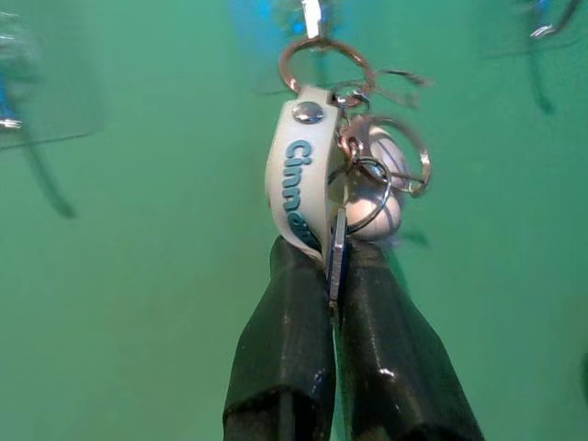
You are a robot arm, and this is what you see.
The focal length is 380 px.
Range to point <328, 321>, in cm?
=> about 6.9 cm
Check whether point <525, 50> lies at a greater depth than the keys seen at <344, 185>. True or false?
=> true
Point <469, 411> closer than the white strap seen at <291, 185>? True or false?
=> true
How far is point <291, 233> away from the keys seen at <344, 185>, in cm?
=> about 2.0 cm
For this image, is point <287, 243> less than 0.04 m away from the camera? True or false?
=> false
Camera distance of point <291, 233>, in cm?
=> about 8.7 cm
